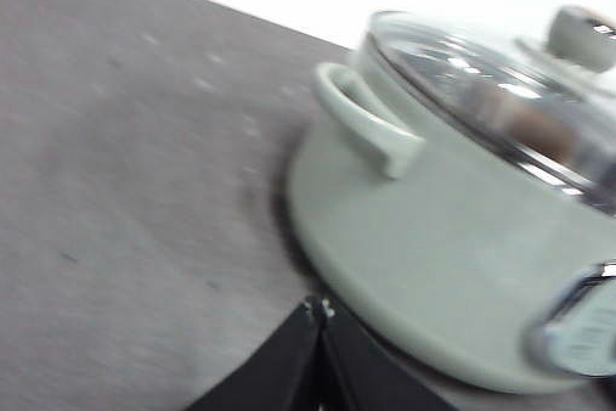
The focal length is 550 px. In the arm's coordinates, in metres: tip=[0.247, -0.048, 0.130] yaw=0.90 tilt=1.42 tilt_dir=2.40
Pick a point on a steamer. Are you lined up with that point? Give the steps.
Steamer: pixel (456, 225)
Going straight down, the gripper lands: below the picture
Offset right in the picture ≈ 0.079 m
Offset up in the picture ≈ 0.116 m
Picture right, in the arm's axes = (cos(yaw), sin(yaw)) = (cos(0.90), sin(0.90)) = (0.622, 0.783)
Picture up, in the arm's axes = (-sin(yaw), cos(yaw)) = (-0.783, 0.622)
Move = offset right × picture right + offset up × picture up = 0.079 × (0.622, 0.783) + 0.116 × (-0.783, 0.622) = (-0.042, 0.134) m
Target = tip + move = (0.247, -0.048) + (-0.042, 0.134) = (0.205, 0.086) m
Distance to move = √((-0.042)² + 0.134²) = 0.140 m
Lined up (within 0.02 m)? 0.140 ≥ 0.02, so no
